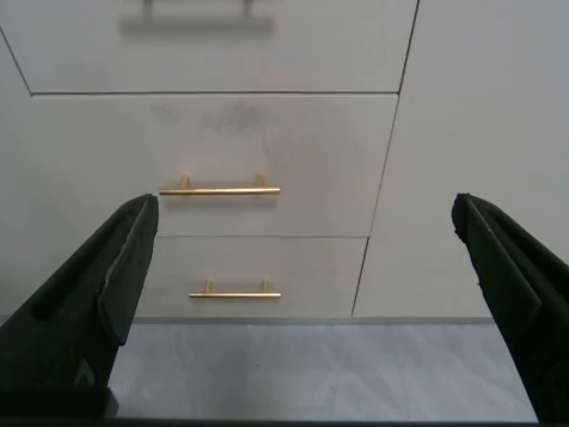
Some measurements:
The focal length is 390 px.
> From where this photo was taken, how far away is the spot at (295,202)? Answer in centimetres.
51.7 centimetres
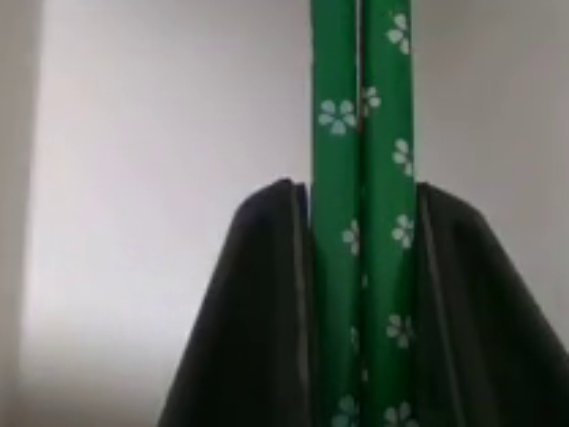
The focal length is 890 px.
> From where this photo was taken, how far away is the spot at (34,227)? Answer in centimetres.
24.5 centimetres
